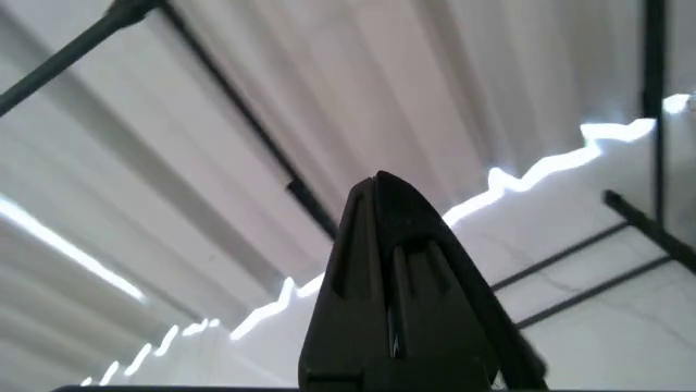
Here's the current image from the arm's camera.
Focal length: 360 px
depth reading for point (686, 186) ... 1.0 metres
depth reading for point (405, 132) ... 1.2 metres
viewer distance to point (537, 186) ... 1.3 metres
